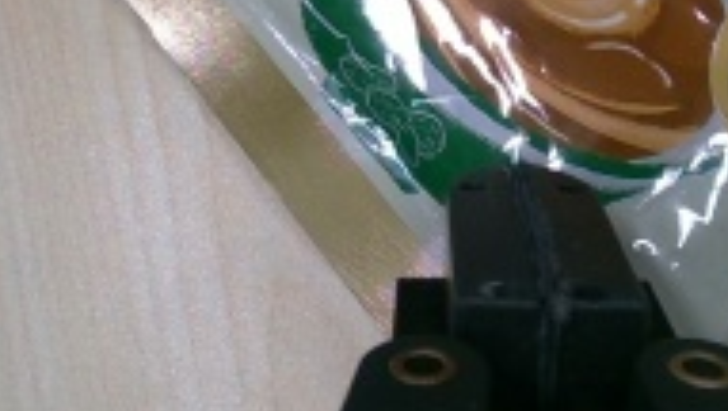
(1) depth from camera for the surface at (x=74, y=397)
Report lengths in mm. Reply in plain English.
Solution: The surface at (x=74, y=397) lies at roughly 120 millimeters from the camera.
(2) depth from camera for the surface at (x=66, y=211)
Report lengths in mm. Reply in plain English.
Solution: The surface at (x=66, y=211) lies at roughly 128 millimeters from the camera.
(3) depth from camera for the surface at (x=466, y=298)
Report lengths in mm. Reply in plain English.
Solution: The surface at (x=466, y=298) lies at roughly 72 millimeters from the camera.
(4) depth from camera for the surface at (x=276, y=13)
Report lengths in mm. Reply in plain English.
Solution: The surface at (x=276, y=13) lies at roughly 124 millimeters from the camera.
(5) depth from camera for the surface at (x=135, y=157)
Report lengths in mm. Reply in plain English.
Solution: The surface at (x=135, y=157) lies at roughly 129 millimeters from the camera.
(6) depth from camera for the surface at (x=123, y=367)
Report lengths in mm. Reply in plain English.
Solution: The surface at (x=123, y=367) lies at roughly 120 millimeters from the camera.
